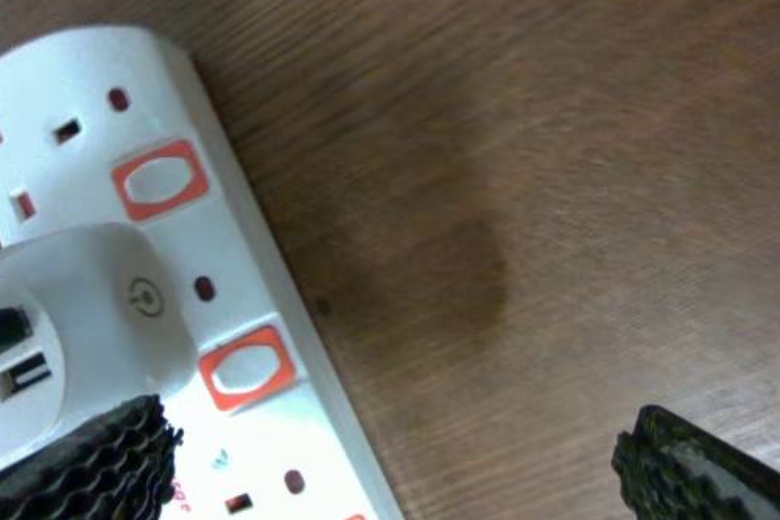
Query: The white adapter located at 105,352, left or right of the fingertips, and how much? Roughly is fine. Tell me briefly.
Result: Should be 59 millimetres to the left.
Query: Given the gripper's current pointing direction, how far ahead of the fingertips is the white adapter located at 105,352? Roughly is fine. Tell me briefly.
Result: Something like 10 millimetres.
